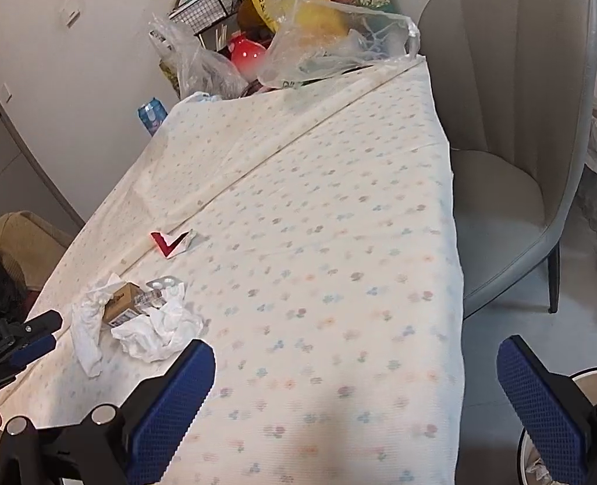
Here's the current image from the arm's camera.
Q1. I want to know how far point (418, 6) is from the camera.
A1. That's 81.1 centimeters.

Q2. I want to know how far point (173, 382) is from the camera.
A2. That's 8.8 centimeters.

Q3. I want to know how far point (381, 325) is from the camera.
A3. That's 21.5 centimeters.

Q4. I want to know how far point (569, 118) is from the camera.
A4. That's 40.4 centimeters.

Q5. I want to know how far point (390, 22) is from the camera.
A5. That's 46.1 centimeters.

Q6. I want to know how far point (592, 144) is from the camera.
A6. That's 73.7 centimeters.

